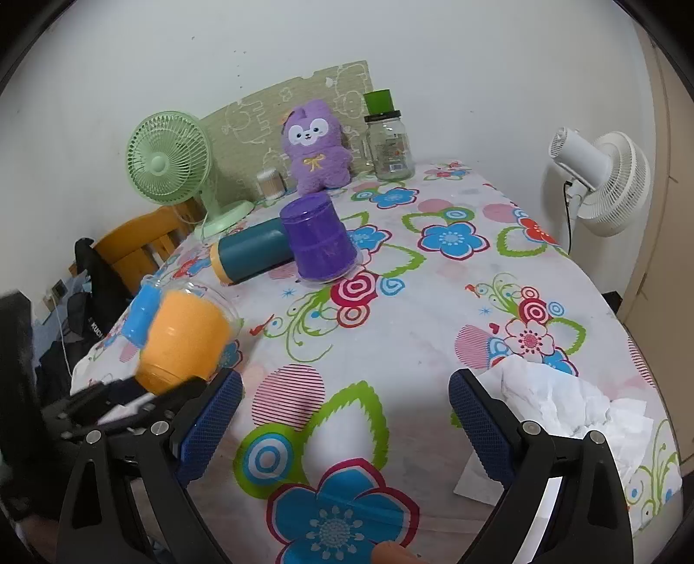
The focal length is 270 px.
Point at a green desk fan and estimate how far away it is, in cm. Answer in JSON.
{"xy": [169, 165], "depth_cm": 40.4}
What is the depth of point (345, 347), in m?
0.205
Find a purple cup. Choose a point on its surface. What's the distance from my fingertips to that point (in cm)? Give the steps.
Where the fingertips would meet: pixel (347, 370), depth ≈ 12.9 cm
Purple cup: pixel (324, 249), depth ≈ 25.2 cm
Ahead = object depth − fingertip depth = 25.2 − 12.9 = 12.3 cm
Right of the fingertips ≈ -2.1 cm
Down from the fingertips ≈ -8.2 cm
Straight-line distance = √(ahead² + right² + down²) = √(12.3² + (-2.1)² + (-8.2)²) = 14.9 cm
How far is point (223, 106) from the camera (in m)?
0.499
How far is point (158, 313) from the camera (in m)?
0.164
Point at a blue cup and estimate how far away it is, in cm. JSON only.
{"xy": [145, 304], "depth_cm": 25.4}
